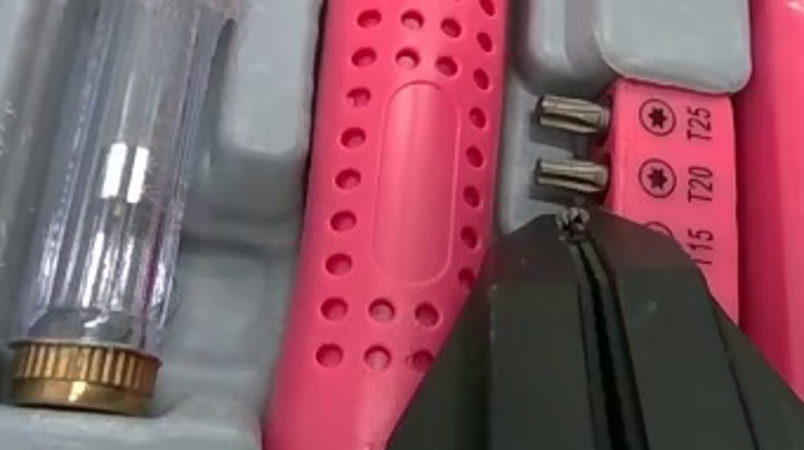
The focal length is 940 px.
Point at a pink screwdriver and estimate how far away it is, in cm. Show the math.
Position in the image: (416, 22)
Edge pixels: (321, 54), (503, 81)
Size in the image = √((503 − 321)² + (81 − 54)²) = 184 px
Actual size ≈ 1.9 cm
Distance = focal length × actual size / size in the image = 940 × 1.9 / 184 = 9.7 cm
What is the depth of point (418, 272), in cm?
8.8
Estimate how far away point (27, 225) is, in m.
0.083
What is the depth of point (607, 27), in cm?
10.2
